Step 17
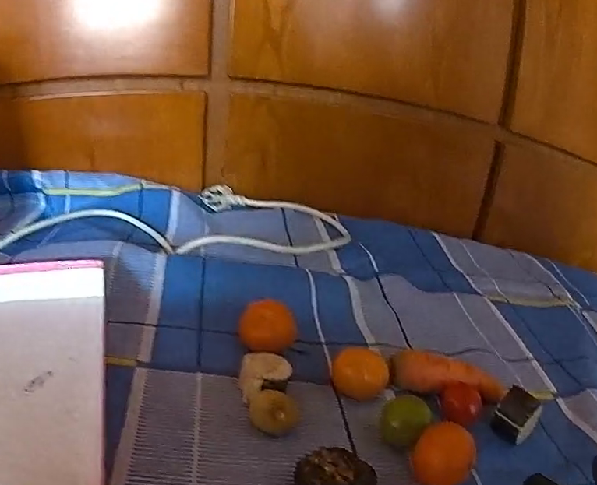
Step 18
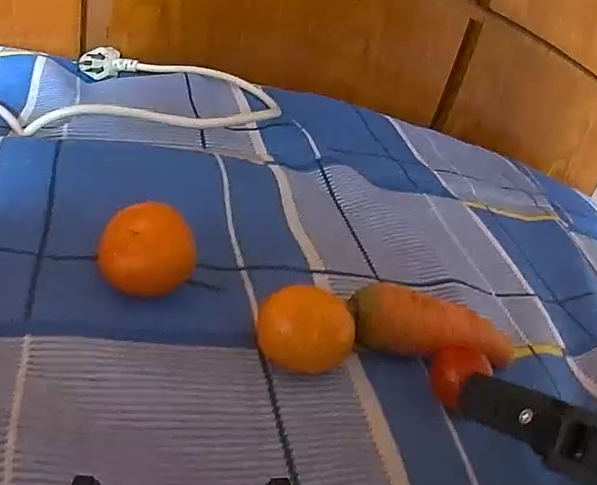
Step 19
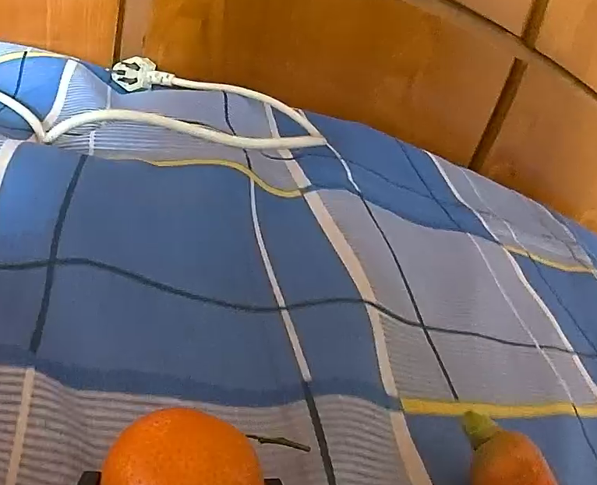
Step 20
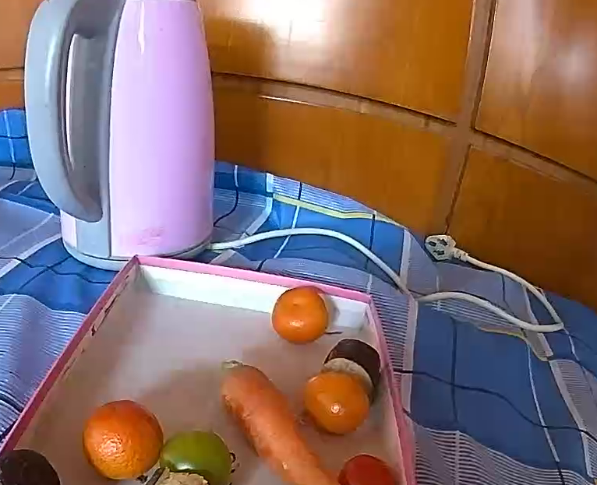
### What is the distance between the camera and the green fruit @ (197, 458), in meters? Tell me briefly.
0.190 metres, roughly.

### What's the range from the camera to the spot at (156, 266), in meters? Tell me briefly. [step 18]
0.181 metres, roughly.

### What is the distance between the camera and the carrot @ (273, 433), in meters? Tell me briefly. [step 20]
0.224 metres from the camera.

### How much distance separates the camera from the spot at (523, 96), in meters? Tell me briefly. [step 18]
Around 0.558 metres.

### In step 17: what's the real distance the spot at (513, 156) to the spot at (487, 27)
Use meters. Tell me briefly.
Just about 0.184 metres.

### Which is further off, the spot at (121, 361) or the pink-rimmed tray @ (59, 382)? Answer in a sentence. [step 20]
The spot at (121, 361) is more distant.

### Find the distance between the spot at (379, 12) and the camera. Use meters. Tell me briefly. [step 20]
About 0.501 metres from the camera.

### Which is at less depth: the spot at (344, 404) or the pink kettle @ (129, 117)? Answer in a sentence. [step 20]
The spot at (344, 404) is nearer.

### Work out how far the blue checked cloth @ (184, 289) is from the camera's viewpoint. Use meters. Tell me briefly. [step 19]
Looks like 0.182 metres.

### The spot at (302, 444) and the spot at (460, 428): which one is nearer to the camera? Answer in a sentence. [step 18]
The spot at (302, 444) is in front.

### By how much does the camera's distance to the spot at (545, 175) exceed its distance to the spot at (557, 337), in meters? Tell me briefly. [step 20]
0.080 metres farther.

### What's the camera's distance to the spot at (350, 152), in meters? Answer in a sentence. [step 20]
The spot at (350, 152) sits about 0.566 metres away.

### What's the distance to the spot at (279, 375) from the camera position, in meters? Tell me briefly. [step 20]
About 0.298 metres from the camera.

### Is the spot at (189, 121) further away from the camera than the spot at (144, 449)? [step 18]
yes

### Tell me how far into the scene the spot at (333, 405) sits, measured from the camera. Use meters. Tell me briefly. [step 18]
About 0.177 metres from the camera.

